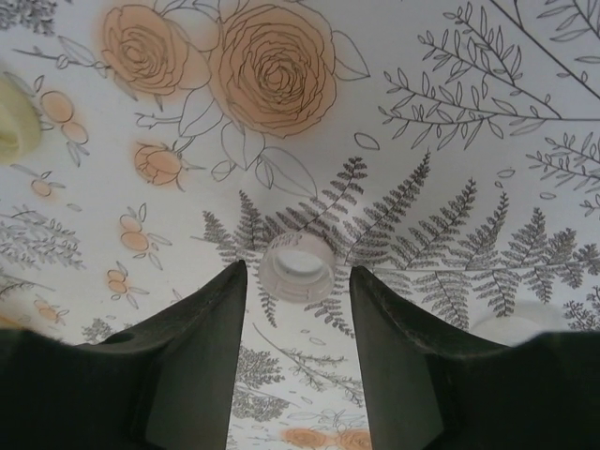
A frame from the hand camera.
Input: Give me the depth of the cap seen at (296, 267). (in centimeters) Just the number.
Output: 15.7
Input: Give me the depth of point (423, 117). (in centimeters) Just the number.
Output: 11.2
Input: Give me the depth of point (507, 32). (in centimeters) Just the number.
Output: 9.6
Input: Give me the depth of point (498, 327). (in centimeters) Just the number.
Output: 16.0
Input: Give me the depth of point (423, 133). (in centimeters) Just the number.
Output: 11.5
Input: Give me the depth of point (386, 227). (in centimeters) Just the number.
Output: 13.8
